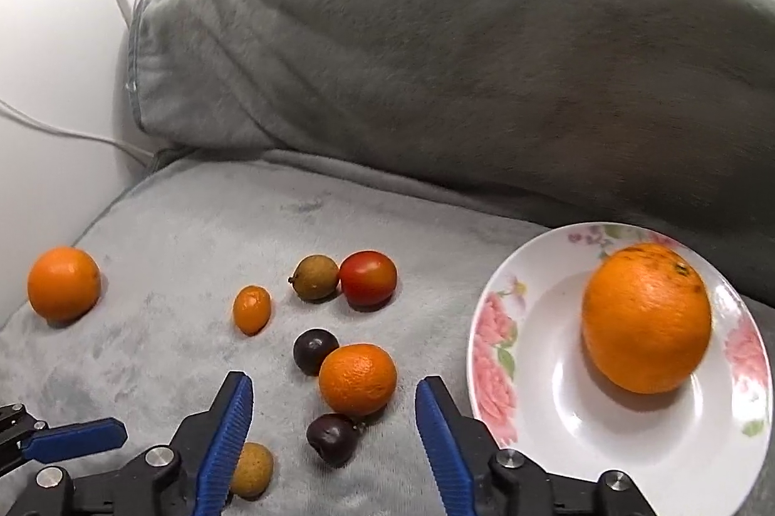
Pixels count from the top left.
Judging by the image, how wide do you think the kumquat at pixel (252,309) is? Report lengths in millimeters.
About 25 mm
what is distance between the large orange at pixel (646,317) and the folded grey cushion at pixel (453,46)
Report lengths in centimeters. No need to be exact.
About 17 cm
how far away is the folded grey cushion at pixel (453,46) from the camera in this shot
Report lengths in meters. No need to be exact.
About 0.18 m
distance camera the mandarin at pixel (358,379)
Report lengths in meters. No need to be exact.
About 0.16 m
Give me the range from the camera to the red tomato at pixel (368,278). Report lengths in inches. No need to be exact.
About 8 in
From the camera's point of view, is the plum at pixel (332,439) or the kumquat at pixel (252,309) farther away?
The kumquat
